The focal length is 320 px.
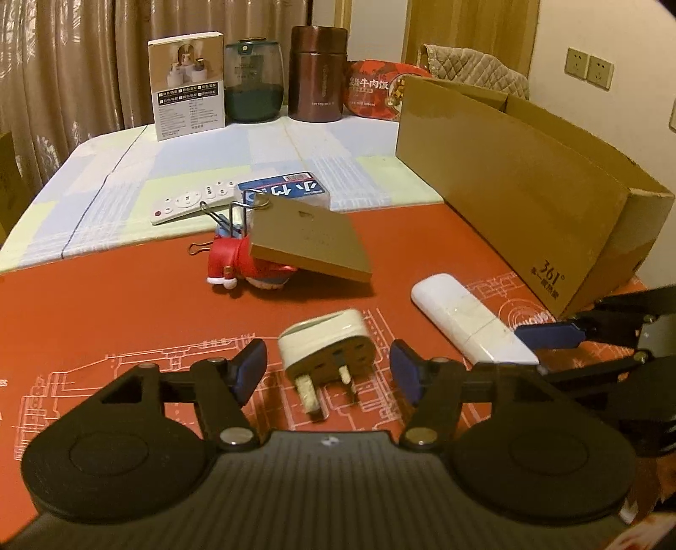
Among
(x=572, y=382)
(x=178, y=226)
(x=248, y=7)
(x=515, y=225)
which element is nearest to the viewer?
(x=572, y=382)

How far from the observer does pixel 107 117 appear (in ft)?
3.48

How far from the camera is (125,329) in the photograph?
0.19m

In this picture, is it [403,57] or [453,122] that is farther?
[403,57]

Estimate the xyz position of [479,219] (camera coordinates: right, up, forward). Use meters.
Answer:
(0.157, 0.051, 0.302)

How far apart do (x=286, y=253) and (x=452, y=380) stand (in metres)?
0.13

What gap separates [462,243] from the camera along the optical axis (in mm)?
296

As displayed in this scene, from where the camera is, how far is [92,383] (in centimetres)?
15.4

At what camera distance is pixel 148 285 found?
226mm

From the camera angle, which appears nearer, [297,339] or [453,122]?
[297,339]

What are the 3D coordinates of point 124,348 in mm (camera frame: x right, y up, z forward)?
(-141, -55, 178)

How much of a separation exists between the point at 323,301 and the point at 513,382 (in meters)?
0.16

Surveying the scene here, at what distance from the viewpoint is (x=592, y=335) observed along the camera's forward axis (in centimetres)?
14.0

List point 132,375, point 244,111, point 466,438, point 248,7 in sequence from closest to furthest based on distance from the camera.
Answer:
point 466,438 → point 132,375 → point 244,111 → point 248,7

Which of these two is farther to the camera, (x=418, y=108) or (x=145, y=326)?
(x=418, y=108)

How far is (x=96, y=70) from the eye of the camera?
35.43 inches

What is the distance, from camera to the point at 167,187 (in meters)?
0.34

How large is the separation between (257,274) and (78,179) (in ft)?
1.33

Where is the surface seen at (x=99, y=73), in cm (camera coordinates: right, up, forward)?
(-102.9, 86.9, 91.7)

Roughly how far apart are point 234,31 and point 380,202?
1.28 metres

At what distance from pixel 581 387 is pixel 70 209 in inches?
20.01

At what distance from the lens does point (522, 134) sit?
21.5cm

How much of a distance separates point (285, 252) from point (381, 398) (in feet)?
0.35
